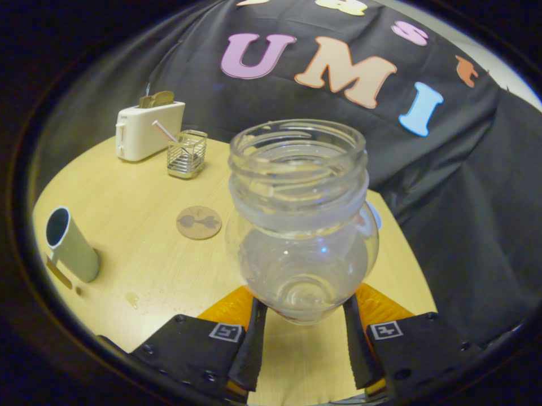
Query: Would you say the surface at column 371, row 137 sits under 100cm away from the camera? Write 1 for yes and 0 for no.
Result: 1
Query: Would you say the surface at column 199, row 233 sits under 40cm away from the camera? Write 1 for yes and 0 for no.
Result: 1
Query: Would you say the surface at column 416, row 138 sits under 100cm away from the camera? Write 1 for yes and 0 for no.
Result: 1
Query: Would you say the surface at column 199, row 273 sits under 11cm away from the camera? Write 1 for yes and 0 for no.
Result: 0
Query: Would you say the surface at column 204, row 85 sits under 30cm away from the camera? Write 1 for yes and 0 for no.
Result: 0
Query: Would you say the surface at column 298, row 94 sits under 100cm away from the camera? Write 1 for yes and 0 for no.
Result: 1
